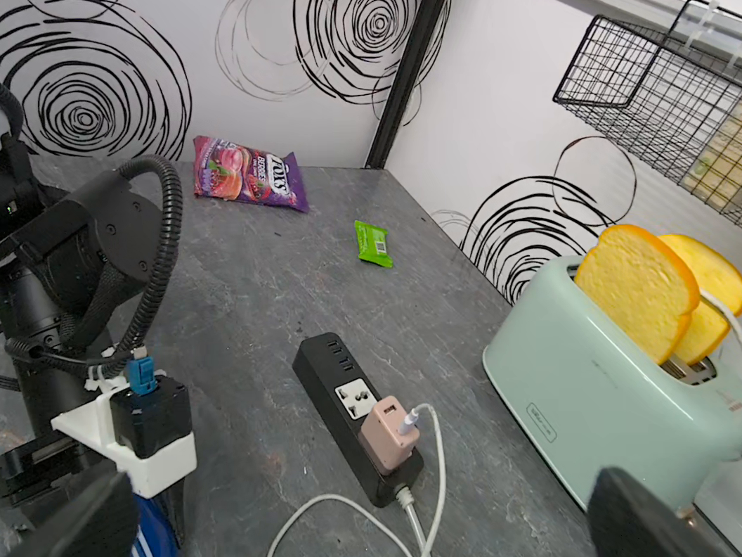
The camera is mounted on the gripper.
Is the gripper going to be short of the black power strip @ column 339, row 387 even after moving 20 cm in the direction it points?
yes
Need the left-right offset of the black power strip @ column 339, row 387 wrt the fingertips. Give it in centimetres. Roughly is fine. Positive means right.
-3
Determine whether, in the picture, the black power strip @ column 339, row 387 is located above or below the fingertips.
above
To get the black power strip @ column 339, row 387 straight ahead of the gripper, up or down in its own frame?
down
